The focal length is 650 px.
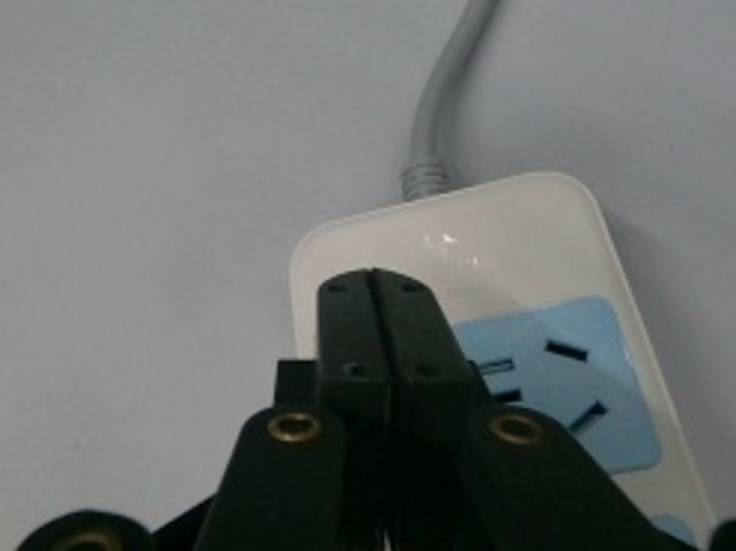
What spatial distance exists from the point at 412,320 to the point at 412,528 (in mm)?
26

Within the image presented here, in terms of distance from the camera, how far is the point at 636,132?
182 millimetres

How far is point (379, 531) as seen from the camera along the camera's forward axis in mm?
77

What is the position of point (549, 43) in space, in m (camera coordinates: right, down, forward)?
(0.054, -0.070, 0.201)

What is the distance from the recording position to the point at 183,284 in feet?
0.632

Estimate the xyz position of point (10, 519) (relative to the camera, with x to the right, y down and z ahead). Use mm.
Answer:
(-100, 69, 171)

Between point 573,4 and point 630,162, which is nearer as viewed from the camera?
point 630,162

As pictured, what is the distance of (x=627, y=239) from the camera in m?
0.170

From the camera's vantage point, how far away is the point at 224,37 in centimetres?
23.6

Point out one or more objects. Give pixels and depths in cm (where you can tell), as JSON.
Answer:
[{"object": "cord", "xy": [463, 52]}, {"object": "power strip", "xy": [508, 260], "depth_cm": 14.2}]

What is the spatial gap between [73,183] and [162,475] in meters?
0.113

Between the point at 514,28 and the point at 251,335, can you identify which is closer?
the point at 251,335

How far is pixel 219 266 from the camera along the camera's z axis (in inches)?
7.57

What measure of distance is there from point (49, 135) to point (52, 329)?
84 millimetres

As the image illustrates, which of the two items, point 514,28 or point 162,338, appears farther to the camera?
point 514,28

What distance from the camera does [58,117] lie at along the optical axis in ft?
0.781

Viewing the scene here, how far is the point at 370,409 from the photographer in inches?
2.93

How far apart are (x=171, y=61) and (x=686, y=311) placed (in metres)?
0.189
